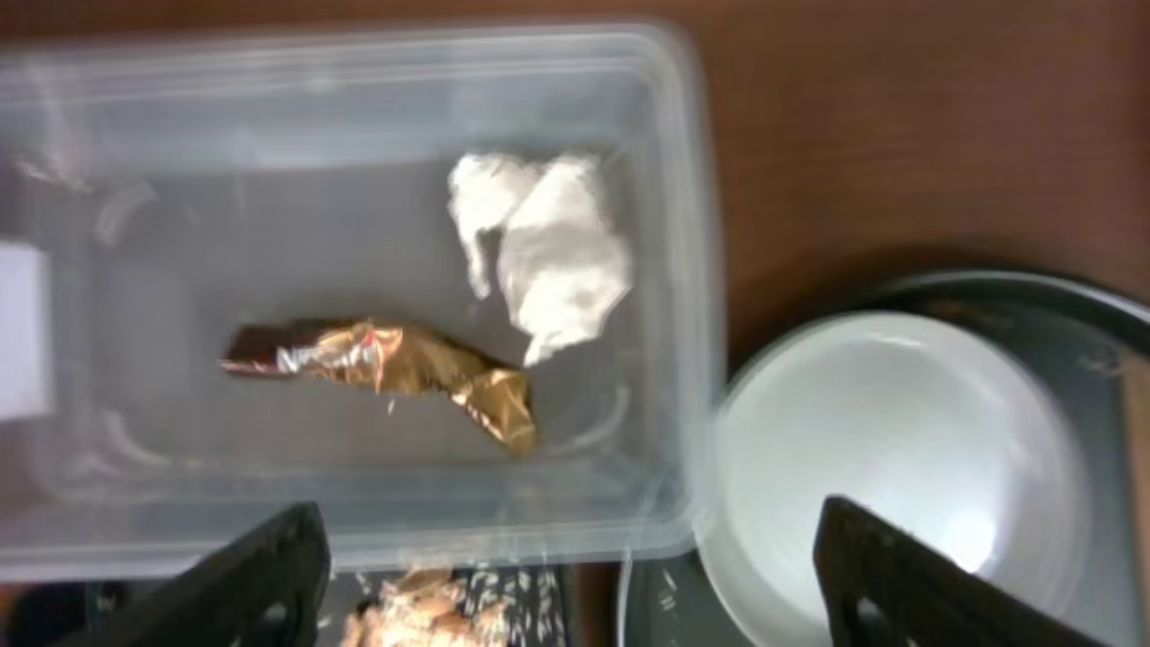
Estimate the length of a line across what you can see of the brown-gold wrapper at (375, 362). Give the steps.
Physical span ≈ 14.1 cm
Endpoints: (250, 327), (528, 406)
Span in the image = √((528 - 250)² + (406 - 327)²) = 289 px
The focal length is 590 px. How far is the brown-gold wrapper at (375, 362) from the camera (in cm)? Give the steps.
Distance from the camera = focal length · physical span / span in the image = 590 · 14.1 / 289 = 28.8 cm
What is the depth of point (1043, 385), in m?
0.302
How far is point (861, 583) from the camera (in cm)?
8.1
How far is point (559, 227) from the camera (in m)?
0.269
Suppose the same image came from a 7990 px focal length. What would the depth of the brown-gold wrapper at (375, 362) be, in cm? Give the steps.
Distance from the camera = focal length · physical span / span in the image = 7990 · 14.1 / 289 = 389.8 cm
